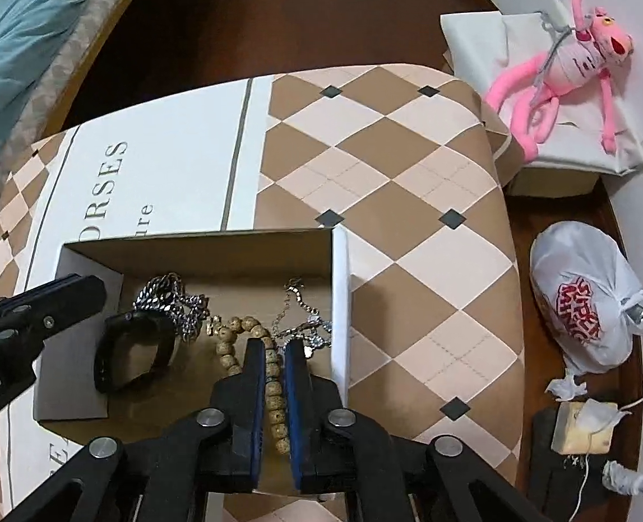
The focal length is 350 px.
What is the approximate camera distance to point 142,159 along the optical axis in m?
0.28

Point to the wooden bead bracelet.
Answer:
[274, 385]

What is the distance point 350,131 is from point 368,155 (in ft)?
0.09

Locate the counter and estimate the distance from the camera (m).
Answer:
(389, 195), 0.233 m

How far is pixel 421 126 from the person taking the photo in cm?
24.7

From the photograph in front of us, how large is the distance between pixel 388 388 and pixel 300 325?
67 millimetres

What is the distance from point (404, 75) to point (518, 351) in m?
0.24

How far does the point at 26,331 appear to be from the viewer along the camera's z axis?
0.08 m

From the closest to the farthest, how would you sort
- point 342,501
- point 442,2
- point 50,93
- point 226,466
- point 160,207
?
point 226,466 < point 342,501 < point 160,207 < point 50,93 < point 442,2

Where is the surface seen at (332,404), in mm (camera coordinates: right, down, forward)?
(4, 38, 88)

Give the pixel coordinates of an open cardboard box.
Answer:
(341, 307)

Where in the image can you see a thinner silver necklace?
(305, 321)

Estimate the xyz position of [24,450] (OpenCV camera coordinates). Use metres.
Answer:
(-0.275, 0.186, 0.199)

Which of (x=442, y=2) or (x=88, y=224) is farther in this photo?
(x=442, y=2)

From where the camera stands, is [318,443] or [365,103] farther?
[365,103]

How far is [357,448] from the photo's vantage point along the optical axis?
0.07m

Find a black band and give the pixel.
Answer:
(134, 352)

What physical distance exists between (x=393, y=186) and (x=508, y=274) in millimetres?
99

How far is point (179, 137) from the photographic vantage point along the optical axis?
280 mm

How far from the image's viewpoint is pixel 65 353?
17.2 cm

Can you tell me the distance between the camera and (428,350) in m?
0.20

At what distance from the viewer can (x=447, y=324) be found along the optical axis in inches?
7.87
